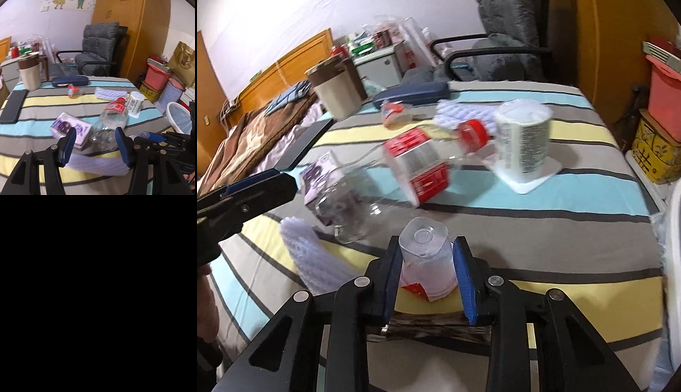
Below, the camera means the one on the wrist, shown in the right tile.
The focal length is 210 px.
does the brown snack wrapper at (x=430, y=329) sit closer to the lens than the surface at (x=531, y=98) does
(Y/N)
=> Y
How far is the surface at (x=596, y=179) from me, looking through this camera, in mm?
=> 156mm
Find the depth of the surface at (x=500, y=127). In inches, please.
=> 6.1in
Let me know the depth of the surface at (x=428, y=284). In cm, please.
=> 12.0cm
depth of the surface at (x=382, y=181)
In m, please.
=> 0.215m
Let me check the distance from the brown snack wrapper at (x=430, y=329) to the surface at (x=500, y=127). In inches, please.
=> 6.2in
